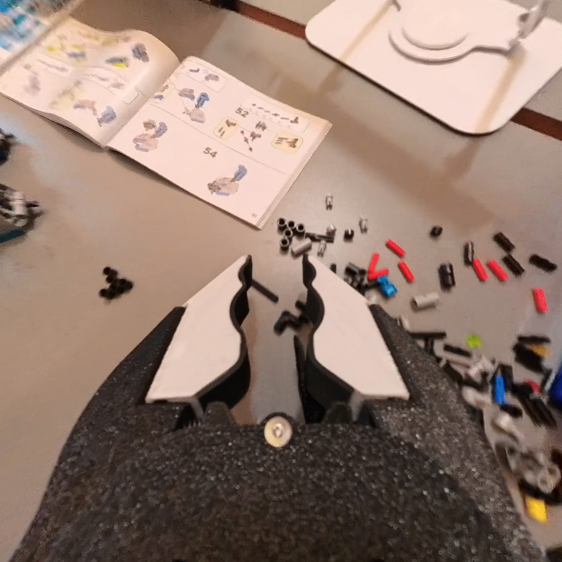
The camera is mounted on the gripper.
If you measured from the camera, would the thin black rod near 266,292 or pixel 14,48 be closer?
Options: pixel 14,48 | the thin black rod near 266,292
the thin black rod near 266,292
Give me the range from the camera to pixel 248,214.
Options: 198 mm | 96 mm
198 mm
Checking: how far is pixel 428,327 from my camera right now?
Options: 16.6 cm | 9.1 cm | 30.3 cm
16.6 cm
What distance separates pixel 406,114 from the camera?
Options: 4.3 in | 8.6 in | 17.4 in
8.6 in
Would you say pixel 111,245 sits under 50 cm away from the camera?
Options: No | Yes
Yes
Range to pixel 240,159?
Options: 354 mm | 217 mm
217 mm
